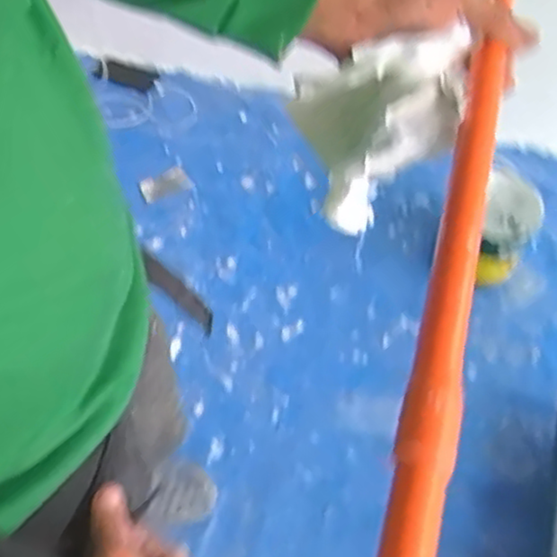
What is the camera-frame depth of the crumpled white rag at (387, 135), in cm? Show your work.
Edges: (287, 108), (472, 42)
Physical span across the view ≈ 12.0 cm
Span in pixels = √((472 - 287)² + (108 - 42)²) = 196 px
Focal length ≈ 710 px
Distance from the camera = focal length × physical span / span in pixels = 710 × 12.0 / 196 = 43.5 cm
